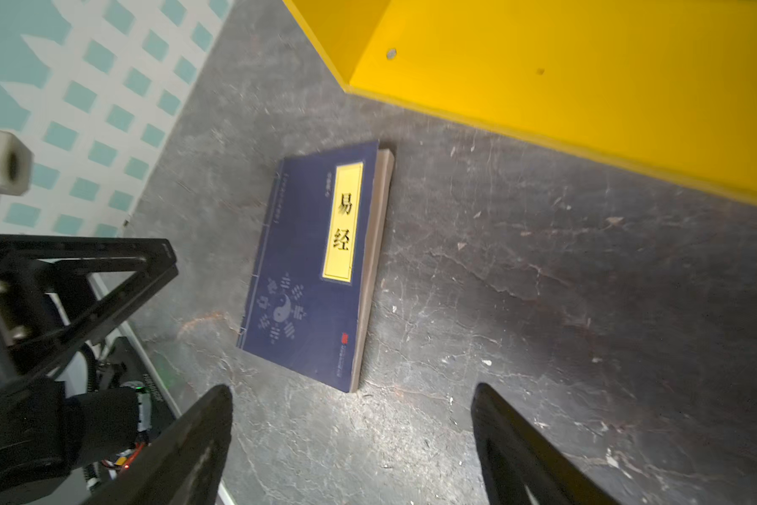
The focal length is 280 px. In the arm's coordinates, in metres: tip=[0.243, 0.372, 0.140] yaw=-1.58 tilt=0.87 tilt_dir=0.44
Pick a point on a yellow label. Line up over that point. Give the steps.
Yellow label: at (337, 270)
Spot straight below the gripper: (430, 367)
Error right in the picture ≈ -0.068 m
Error up in the picture ≈ 0.070 m
Picture right, in the arm's axes = (cos(yaw), sin(yaw)) = (cos(-1.58), sin(-1.58)) = (-0.009, -1.000)
Picture up, in the arm's axes = (-sin(yaw), cos(yaw)) = (1.000, -0.009)
Move = error right × picture right + error up × picture up = -0.068 × (-0.009, -1.000) + 0.070 × (1.000, -0.009) = (0.071, 0.067) m
New position = tip + move = (0.243, 0.372) + (0.071, 0.067) = (0.314, 0.439) m
Length of the move = √(0.071² + 0.067²) = 0.098 m
Lined up already (within 0.02 m)? 0.098 ≥ 0.02, so no
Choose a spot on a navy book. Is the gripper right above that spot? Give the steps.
Navy book: at (303, 328)
Spot straight below the gripper: (430, 367)
Error right in the picture ≈ -0.104 m
Error up in the picture ≈ 0.026 m
Picture right, in the arm's axes = (cos(yaw), sin(yaw)) = (cos(-1.58), sin(-1.58)) = (-0.009, -1.000)
Picture up, in the arm's axes = (-sin(yaw), cos(yaw)) = (1.000, -0.009)
Move = error right × picture right + error up × picture up = -0.104 × (-0.009, -1.000) + 0.026 × (1.000, -0.009) = (0.027, 0.104) m
New position = tip + move = (0.243, 0.372) + (0.027, 0.104) = (0.270, 0.476) m
Length of the move = √(0.027² + 0.104²) = 0.107 m
Lined up (within 0.02 m)? 0.107 ≥ 0.02, so no
